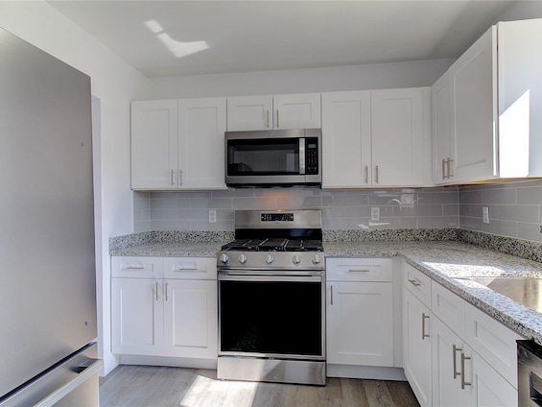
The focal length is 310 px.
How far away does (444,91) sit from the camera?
6.65ft

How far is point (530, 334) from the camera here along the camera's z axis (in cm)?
84

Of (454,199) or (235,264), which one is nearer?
(235,264)

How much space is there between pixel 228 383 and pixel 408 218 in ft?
6.15

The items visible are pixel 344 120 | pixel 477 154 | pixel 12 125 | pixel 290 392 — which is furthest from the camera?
pixel 344 120

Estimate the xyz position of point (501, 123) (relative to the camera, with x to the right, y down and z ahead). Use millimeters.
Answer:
(1053, -366, 1442)

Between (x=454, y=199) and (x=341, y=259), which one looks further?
(x=454, y=199)

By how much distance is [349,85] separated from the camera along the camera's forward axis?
2.67 metres

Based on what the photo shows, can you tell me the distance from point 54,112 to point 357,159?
77.7 inches

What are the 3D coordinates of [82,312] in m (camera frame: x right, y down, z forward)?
(-0.59, 0.34, 0.98)

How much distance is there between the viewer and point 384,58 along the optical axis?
8.30 feet

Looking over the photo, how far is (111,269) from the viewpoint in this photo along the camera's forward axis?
230 centimetres

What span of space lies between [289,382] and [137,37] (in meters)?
2.57

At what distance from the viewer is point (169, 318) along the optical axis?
7.38 feet

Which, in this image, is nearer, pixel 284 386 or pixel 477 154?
pixel 477 154

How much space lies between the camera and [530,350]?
32.6 inches

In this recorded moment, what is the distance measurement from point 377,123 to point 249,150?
979 millimetres

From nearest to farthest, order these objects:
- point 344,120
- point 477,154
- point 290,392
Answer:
point 477,154
point 290,392
point 344,120

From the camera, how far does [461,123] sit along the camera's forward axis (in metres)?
1.80

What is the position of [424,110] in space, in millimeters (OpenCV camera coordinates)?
(1124, -678, 2306)

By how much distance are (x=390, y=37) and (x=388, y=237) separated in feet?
4.95

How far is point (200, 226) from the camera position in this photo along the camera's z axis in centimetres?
282

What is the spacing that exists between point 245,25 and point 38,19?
1.17m
